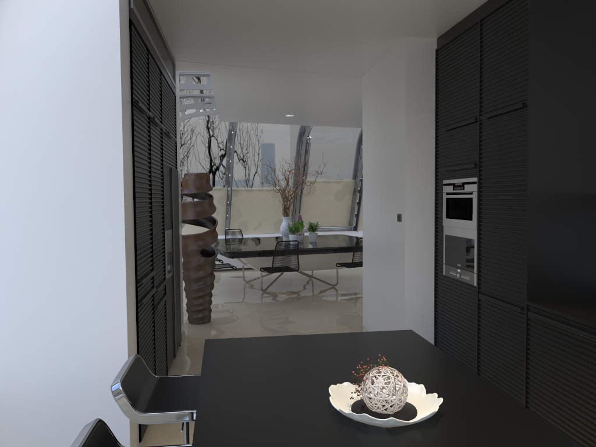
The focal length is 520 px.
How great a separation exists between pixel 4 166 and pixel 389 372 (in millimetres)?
2252

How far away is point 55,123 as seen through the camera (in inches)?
107

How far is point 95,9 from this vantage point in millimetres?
2702

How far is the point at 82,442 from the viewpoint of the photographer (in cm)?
140

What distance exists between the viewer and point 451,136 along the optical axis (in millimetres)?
4266

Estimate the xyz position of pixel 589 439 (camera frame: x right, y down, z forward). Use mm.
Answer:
(1522, 1127, 2697)

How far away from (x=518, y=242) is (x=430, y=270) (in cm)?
136

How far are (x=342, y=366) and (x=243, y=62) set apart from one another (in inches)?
158

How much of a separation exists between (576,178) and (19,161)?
3241mm

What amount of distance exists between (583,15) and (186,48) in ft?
10.6

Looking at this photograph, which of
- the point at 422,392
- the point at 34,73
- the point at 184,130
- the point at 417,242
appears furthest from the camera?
the point at 184,130

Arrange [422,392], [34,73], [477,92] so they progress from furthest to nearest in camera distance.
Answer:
[477,92], [34,73], [422,392]

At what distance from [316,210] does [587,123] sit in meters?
8.72

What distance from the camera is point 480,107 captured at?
3.77m

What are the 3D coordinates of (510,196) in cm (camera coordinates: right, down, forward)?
(140, -18, 341)

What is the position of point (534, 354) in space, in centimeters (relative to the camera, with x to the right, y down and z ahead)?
(145, 80, 316)

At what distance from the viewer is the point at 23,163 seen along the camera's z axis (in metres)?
2.69

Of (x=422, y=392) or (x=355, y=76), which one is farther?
(x=355, y=76)

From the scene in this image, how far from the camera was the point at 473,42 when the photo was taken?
3.87 m

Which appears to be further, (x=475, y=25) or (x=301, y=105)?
(x=301, y=105)

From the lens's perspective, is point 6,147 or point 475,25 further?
point 475,25

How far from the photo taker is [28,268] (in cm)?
272

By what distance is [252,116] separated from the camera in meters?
8.76
